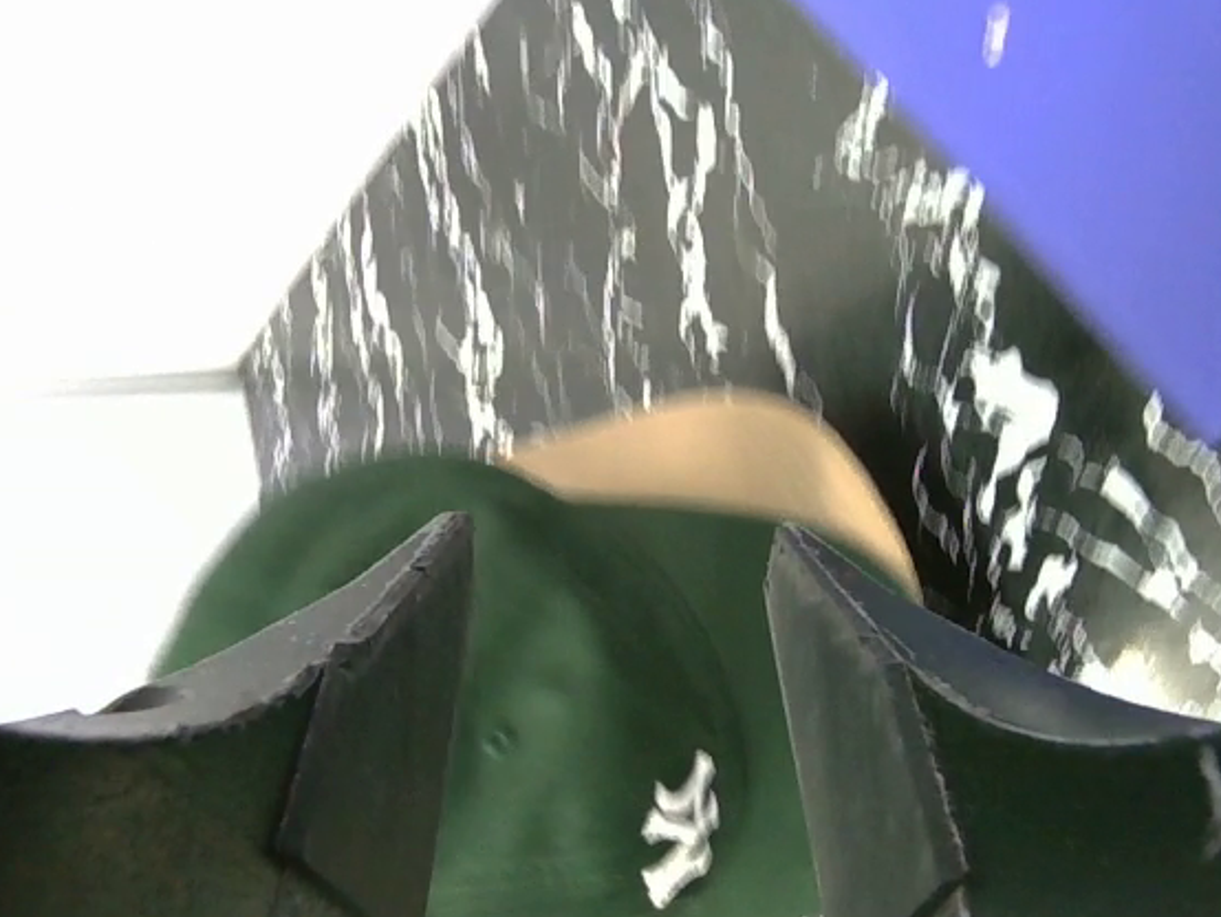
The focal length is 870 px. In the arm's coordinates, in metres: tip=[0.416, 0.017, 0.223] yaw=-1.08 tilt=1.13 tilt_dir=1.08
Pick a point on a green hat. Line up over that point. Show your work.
Green hat: pixel (622, 805)
Spot straight below the gripper: (1108, 475)
Error right in the image: about -0.050 m
Error up in the image: about -0.076 m
Image right, in the arm's axes = (cos(yaw), sin(yaw)) = (cos(-1.08), sin(-1.08)) = (0.471, -0.882)
Image up, in the arm's axes = (-sin(yaw), cos(yaw)) = (0.882, 0.471)
Move = error right * image right + error up * image up = -0.050 * (0.471, -0.882) + (-0.076) * (0.882, 0.471) = (-0.091, 0.008) m
Target = tip + move = (0.416, 0.017) + (-0.091, 0.008) = (0.325, 0.025) m
Length of the move = sqrt((-0.091)^2 + 0.008^2) = 0.091 m
Already lined up (within 0.02 m)? 0.091 >= 0.02, so no
